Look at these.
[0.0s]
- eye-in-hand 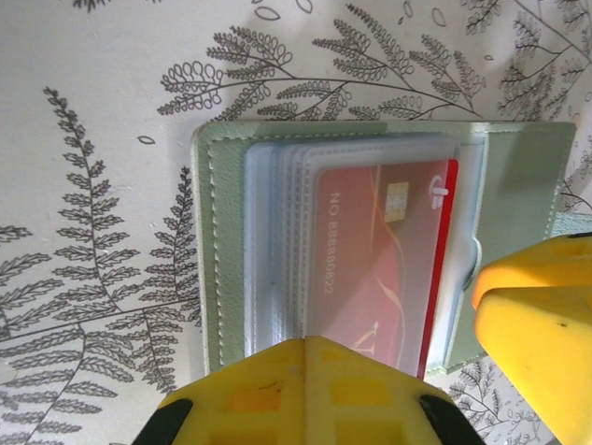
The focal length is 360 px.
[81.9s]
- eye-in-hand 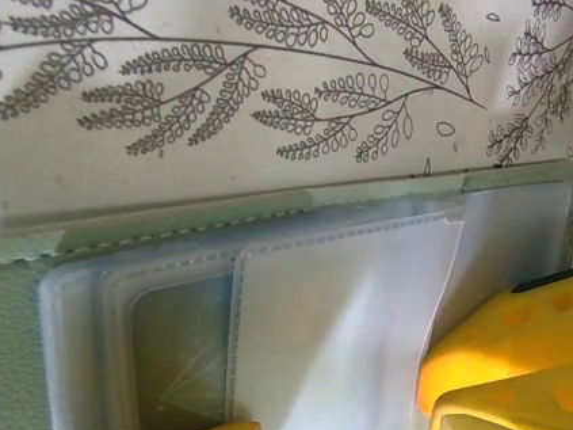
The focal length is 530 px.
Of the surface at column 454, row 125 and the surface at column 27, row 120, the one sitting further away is the surface at column 454, row 125.
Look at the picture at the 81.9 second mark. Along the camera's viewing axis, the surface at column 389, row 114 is 10.6 cm out.
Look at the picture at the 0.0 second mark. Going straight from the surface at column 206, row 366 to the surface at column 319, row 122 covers 7.2 cm.
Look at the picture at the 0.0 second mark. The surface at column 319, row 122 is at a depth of 9.7 cm.
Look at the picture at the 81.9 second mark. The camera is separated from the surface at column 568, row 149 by 15.1 cm.
